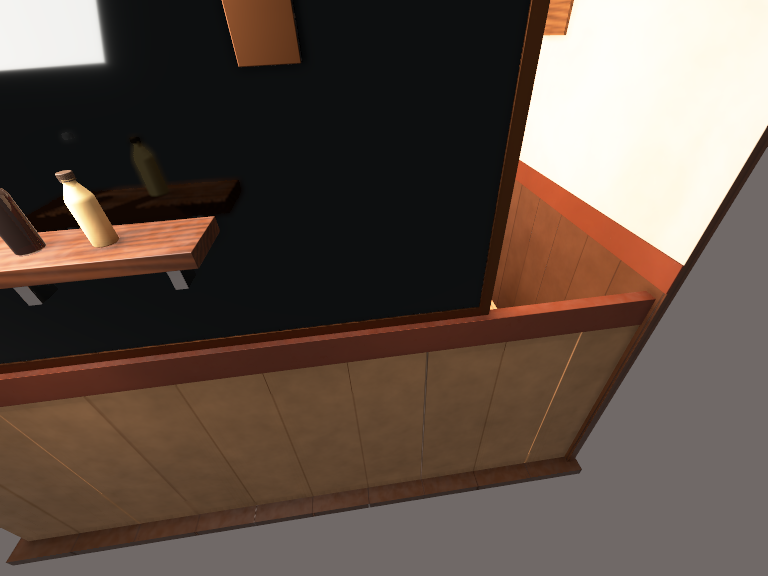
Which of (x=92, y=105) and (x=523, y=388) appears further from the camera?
(x=523, y=388)

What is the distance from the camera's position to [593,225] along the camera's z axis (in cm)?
148.2

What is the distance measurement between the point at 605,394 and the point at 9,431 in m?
2.387

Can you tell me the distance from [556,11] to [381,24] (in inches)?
55.77

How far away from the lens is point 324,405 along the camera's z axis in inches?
53.13

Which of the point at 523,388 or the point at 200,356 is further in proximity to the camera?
the point at 523,388

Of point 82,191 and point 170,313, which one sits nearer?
point 82,191

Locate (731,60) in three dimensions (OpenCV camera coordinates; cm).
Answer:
(93.9, -61.5, 90.3)

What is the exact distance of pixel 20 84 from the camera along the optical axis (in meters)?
0.649

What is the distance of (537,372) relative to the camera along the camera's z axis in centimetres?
140.2

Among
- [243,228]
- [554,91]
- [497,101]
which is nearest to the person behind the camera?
[497,101]

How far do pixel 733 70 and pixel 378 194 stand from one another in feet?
3.335

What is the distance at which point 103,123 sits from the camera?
2.310 feet

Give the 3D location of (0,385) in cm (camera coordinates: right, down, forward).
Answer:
(-121.9, 31.0, 106.2)

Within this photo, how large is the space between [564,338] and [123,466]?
1.898m

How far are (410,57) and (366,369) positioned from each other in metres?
0.969

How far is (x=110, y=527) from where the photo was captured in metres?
1.737

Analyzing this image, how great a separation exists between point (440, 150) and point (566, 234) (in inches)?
45.69

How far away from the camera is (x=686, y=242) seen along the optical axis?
3.546ft

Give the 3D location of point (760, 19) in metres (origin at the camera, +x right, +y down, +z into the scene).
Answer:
(0.938, -0.669, 0.833)

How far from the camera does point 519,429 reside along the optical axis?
1.673m

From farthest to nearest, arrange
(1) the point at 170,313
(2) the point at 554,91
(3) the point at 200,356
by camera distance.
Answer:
(2) the point at 554,91
(3) the point at 200,356
(1) the point at 170,313

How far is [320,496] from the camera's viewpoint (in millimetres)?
1821
